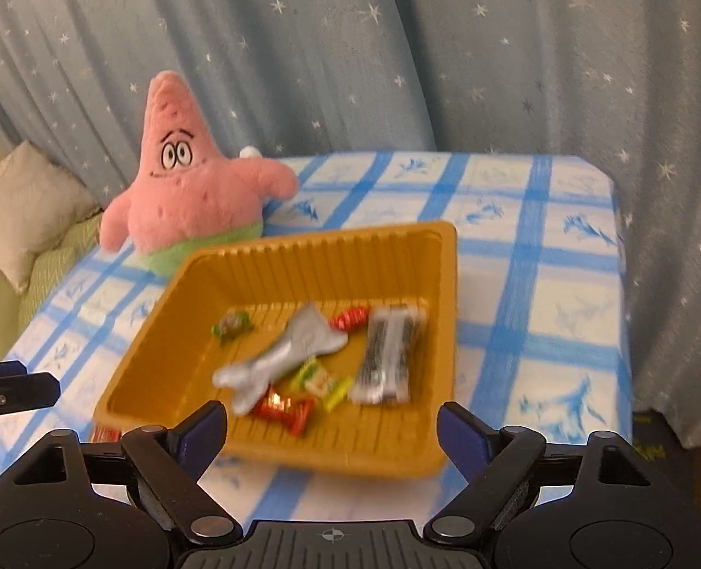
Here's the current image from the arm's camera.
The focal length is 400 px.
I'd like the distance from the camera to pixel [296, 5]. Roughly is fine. About 575 millimetres
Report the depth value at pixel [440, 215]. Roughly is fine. About 463 millimetres
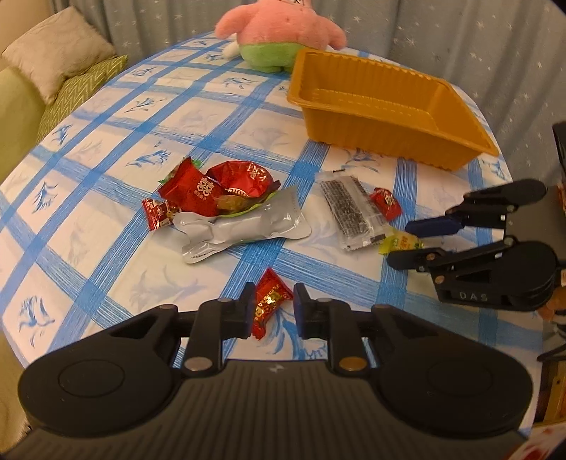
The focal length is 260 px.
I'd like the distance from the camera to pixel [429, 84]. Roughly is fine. About 356 millimetres
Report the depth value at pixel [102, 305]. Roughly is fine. About 185 millimetres
